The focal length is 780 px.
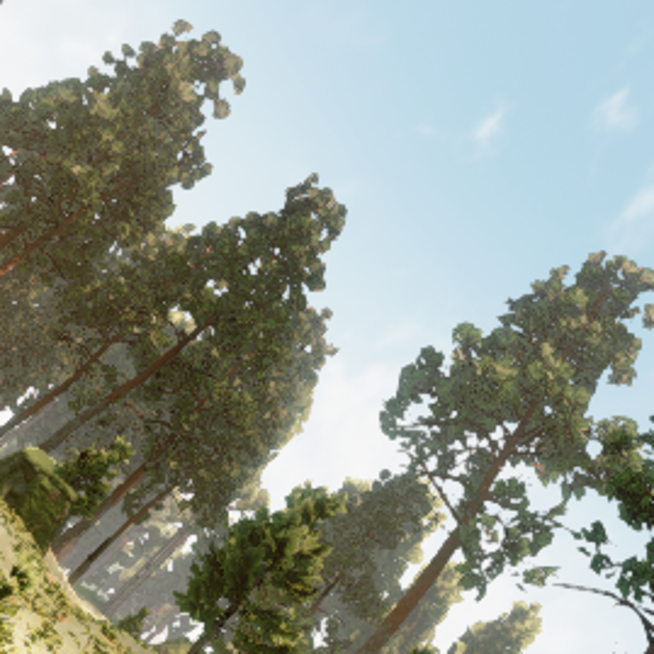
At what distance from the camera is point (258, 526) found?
32746 millimetres

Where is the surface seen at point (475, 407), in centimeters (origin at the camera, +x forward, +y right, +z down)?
(7067, 1291, 699)

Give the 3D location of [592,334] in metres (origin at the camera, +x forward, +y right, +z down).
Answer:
(72.39, 23.70, 0.49)

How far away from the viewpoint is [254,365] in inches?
2089

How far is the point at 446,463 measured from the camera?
79.1 metres

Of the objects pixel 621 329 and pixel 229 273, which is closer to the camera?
pixel 229 273

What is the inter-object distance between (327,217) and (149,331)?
1666 centimetres

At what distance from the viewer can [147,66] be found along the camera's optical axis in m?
64.4

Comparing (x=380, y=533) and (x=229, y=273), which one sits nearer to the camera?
(x=229, y=273)

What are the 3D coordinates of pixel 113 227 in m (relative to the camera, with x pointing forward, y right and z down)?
(59.25, -16.82, -7.85)

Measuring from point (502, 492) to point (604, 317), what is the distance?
23.5 meters

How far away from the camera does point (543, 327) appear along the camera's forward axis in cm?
7660

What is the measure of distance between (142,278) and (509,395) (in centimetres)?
3109

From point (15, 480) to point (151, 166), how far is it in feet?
104

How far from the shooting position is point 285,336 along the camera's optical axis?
68950 millimetres

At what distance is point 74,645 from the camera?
2395cm

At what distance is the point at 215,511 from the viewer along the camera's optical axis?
63.1 m

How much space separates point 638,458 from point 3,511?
174ft

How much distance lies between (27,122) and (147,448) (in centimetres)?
2660

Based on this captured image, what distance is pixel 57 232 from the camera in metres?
55.8
